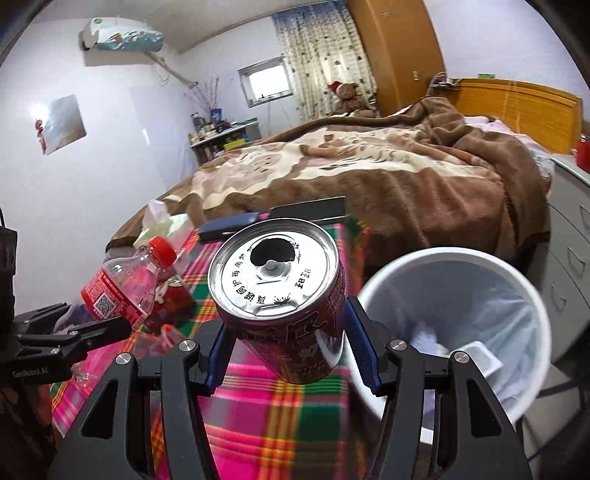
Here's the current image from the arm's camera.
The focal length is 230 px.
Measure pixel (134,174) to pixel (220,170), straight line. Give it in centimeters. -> Roughly 96.5 centimeters in a straight line.
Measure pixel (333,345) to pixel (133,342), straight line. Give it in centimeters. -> Roughly 32.3 centimeters in a straight line.
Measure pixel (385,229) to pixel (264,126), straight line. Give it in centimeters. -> Roughly 240.7 centimeters in a straight line.
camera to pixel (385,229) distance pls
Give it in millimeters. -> Looks like 530 millimeters.
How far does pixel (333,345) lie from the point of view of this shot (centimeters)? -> Its depth is about 10.2 centimeters.
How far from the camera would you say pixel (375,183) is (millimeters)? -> The depth is 569 millimeters.
